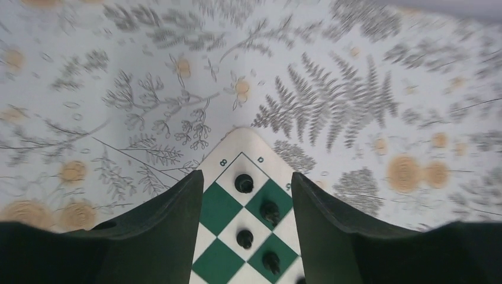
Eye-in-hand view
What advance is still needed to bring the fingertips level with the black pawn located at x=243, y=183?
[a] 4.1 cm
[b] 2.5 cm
[a] 4.1 cm
